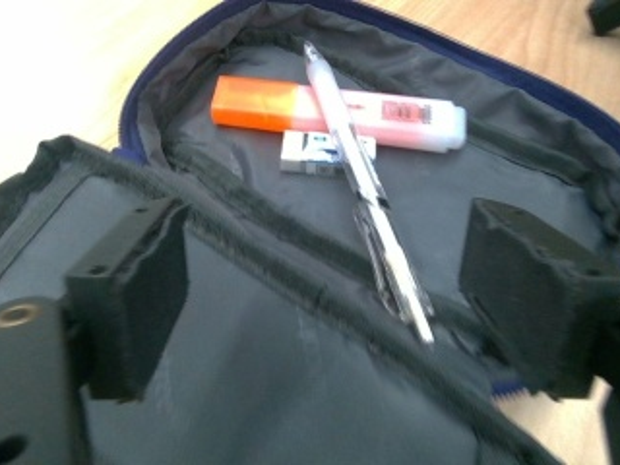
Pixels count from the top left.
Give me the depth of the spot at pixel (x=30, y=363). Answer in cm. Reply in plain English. From the lens, the spot at pixel (x=30, y=363) is about 5.9 centimetres away.
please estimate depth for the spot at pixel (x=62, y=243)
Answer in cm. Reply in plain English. The distance between the lens and the spot at pixel (x=62, y=243) is 14.9 centimetres.
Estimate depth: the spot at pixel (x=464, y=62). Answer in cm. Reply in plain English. In this image, the depth of the spot at pixel (x=464, y=62) is roughly 21.2 centimetres.
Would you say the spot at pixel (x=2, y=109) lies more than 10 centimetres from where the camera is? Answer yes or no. Yes.
